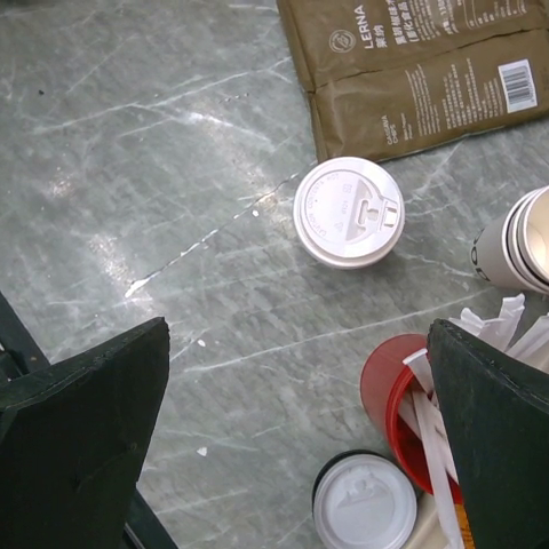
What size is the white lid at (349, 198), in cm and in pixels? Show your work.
Real span ≈ 8.8 cm
Edges: (349, 157), (349, 268)
Apparent span = 268 − 157 = 111 px
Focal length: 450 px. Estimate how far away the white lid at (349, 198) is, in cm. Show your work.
Depth = focal length × real span ÷ apparent span = 450 × 8.8 ÷ 111 = 35.7 cm
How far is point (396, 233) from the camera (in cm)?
34.9
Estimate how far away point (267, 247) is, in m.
0.46
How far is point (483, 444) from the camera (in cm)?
10.1
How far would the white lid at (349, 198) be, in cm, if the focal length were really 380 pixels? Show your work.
Depth = focal length × real span ÷ apparent span = 380 × 8.8 ÷ 111 = 30.1 cm
